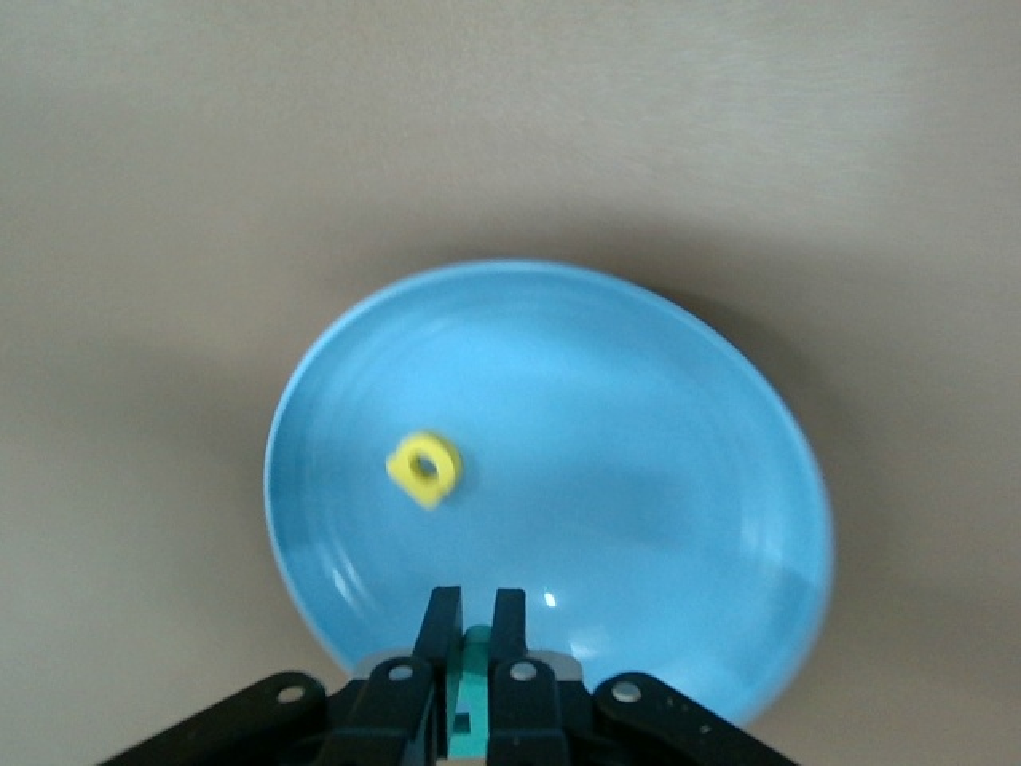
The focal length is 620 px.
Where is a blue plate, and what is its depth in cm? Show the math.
Location: (640, 487)
Edge pixels: (270, 439), (828, 518)
Span in pixels = sqrt((828 - 270)^2 + (518 - 439)^2) = 564 px
Real span: about 18.7 cm
Distance = focal length * real span / span in pixels = 620 * 18.7 / 564 = 20.6 cm
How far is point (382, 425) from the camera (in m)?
0.227
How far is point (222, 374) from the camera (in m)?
0.246
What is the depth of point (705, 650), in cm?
22.2
